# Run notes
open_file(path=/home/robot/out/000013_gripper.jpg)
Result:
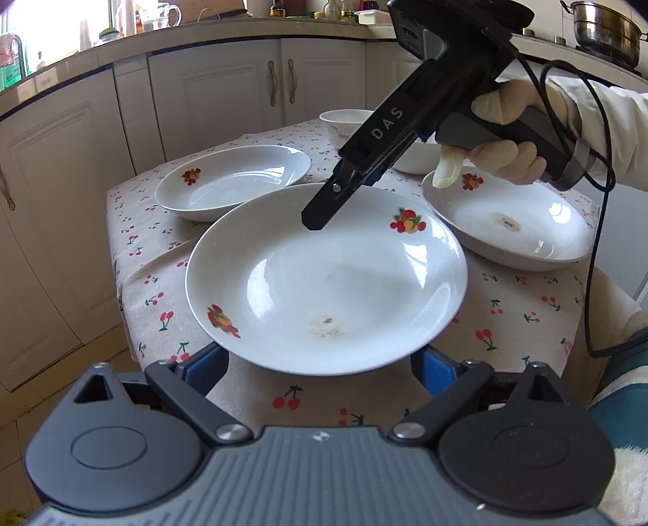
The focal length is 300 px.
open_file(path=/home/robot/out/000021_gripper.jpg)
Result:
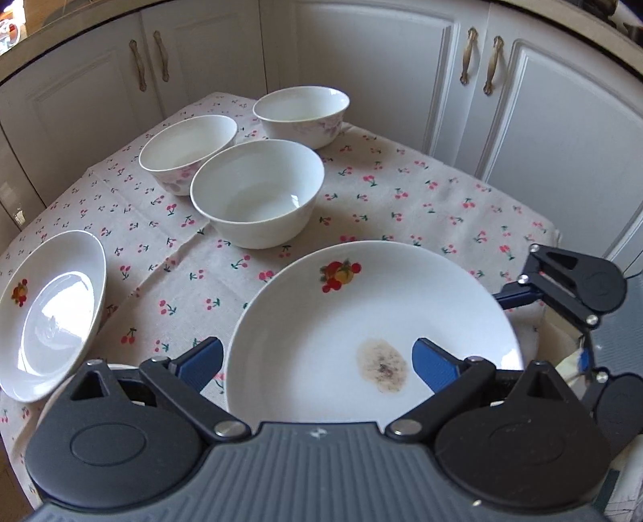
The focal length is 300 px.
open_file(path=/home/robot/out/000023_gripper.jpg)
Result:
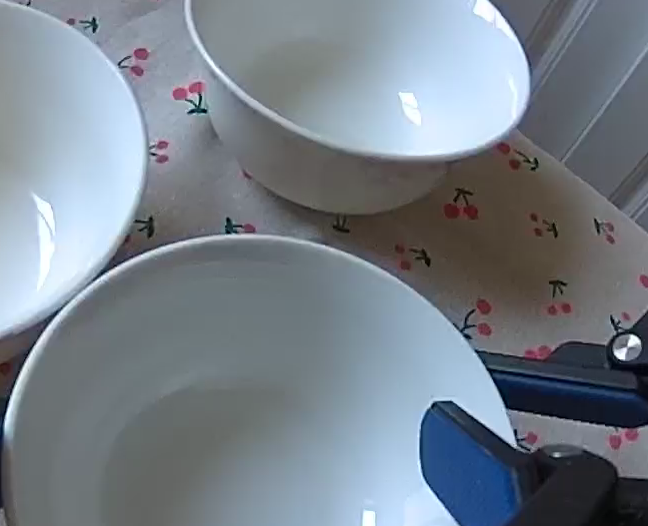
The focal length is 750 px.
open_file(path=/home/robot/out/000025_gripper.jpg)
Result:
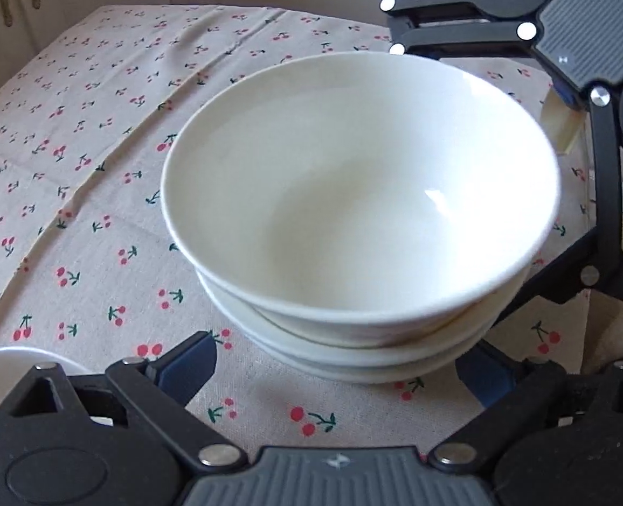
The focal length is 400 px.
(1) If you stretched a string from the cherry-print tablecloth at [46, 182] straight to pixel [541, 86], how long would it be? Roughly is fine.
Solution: Approximately 38 centimeters
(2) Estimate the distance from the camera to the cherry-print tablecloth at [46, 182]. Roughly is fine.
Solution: Approximately 23 centimeters
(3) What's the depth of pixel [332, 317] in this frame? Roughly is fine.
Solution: Approximately 7 centimeters
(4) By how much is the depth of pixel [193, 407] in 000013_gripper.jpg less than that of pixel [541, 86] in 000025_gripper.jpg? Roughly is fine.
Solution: 19 centimeters
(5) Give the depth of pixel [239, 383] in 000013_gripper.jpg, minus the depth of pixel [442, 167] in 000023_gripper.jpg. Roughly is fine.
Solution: -5 centimeters
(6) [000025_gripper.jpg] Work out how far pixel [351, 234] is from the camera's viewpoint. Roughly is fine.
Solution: Approximately 15 centimeters
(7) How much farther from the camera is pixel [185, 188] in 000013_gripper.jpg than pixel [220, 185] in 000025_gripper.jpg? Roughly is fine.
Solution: 20 centimeters
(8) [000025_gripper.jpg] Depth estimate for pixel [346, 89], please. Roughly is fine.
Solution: Approximately 14 centimeters
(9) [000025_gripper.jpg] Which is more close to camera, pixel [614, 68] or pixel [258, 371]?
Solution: Pixel [614, 68]
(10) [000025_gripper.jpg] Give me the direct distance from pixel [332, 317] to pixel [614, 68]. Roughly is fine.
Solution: Approximately 13 centimeters
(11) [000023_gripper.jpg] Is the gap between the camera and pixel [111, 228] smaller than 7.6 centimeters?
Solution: No
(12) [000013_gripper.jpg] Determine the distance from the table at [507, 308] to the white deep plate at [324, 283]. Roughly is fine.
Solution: Approximately 13 centimeters
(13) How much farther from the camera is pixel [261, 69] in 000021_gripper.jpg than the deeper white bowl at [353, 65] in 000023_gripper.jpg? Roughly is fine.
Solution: 50 centimeters
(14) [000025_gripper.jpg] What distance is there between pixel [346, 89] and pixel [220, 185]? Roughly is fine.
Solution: Approximately 6 centimeters
